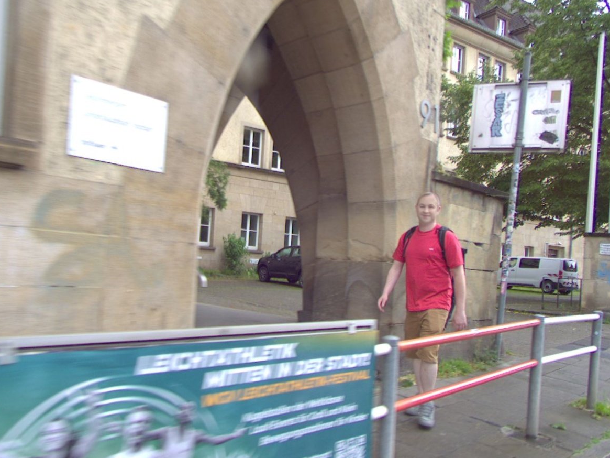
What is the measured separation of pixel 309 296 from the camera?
645 centimetres

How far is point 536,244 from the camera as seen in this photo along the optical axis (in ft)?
130

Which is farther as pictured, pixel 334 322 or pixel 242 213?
pixel 242 213

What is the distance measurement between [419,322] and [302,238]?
244 centimetres

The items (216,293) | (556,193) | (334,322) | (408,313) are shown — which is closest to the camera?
(408,313)

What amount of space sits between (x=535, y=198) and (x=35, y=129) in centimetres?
1947

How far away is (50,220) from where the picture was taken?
9.12ft

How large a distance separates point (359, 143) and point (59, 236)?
11.7 ft

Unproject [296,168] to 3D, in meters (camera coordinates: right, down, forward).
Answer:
(-0.13, -0.74, 6.77)

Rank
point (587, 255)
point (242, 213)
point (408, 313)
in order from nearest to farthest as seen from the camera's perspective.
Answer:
point (408, 313) → point (587, 255) → point (242, 213)

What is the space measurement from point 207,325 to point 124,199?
7.51 ft

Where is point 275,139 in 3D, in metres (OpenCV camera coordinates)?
(-0.41, -1.15, 7.05)

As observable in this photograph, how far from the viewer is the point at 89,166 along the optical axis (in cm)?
295

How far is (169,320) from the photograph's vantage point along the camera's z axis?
5.34m

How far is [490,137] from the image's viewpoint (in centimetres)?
753

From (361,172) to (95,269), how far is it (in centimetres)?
338

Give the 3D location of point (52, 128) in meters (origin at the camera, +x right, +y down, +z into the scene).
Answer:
(-1.43, -0.55, 2.80)

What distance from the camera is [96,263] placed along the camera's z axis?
299 cm

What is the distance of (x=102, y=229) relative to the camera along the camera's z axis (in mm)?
3017

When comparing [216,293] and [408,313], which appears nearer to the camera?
[408,313]

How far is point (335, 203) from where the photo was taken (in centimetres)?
612

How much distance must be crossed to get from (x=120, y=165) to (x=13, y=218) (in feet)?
2.42

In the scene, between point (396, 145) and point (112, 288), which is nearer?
point (112, 288)
